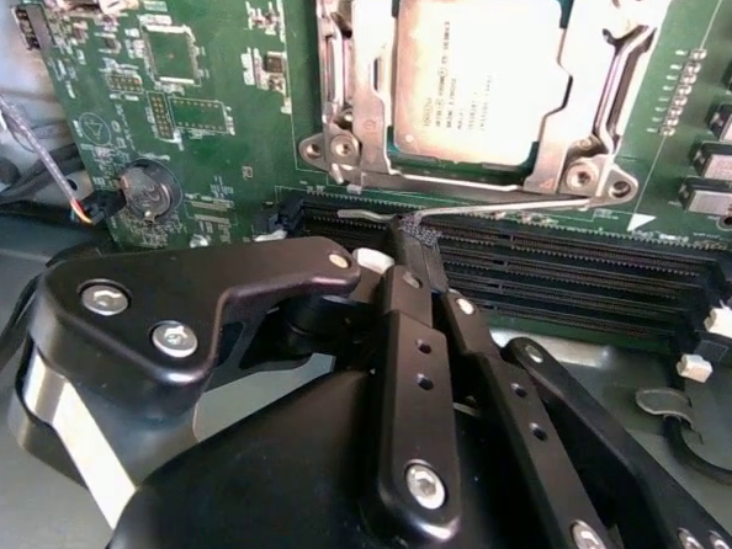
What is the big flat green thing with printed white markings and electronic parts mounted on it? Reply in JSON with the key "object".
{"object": "circuit board"}
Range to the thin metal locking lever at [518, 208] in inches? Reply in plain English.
Depth: 6.0in.
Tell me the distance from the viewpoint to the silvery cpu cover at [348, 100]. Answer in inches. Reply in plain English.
5.5in or so.
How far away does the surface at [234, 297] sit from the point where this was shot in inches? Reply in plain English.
3.4in or so.
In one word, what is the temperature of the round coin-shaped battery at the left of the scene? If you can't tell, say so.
Unknown
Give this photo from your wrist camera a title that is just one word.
Hardware
